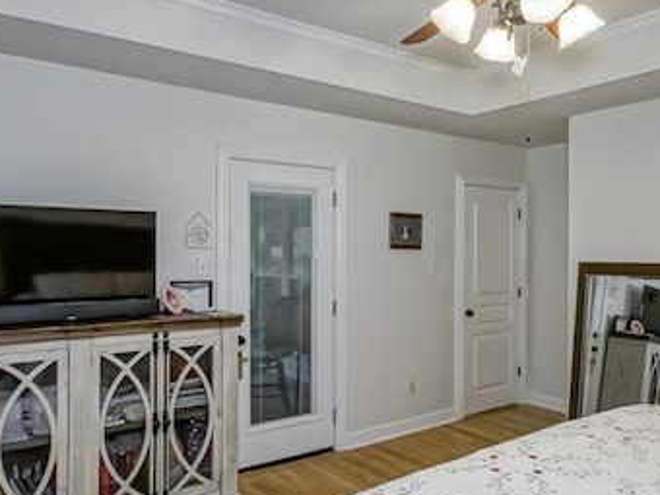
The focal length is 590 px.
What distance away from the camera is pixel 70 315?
9.54 ft

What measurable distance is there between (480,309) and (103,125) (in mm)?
3112

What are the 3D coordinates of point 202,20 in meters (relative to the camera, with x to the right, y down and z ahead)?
(-0.59, -1.08, 2.90)

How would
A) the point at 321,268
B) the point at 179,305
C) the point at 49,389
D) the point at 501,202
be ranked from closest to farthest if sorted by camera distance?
the point at 49,389
the point at 179,305
the point at 321,268
the point at 501,202

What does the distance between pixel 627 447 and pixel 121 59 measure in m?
2.79

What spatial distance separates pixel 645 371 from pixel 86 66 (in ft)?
11.8

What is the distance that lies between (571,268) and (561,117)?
1071mm

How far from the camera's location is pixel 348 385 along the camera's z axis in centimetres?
408

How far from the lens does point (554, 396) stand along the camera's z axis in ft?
16.0

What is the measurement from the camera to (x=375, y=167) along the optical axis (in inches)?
166

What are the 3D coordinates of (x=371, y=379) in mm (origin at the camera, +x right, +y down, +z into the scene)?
(313, 945, 4196)

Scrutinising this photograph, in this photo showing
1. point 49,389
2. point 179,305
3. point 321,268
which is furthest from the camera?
point 321,268

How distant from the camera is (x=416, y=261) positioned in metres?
4.43

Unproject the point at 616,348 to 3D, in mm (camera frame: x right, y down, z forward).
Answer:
(1836, 647, 3595)

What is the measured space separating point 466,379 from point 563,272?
48.3 inches

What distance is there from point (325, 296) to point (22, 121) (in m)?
1.98

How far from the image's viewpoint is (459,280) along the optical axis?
15.3 feet

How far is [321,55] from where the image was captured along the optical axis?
3.26 m

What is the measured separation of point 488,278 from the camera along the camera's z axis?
485 cm

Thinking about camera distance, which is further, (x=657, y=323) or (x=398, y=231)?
(x=398, y=231)

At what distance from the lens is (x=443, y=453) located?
3.95 m

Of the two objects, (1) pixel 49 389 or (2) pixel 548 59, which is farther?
(2) pixel 548 59

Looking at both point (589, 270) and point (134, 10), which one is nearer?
point (134, 10)
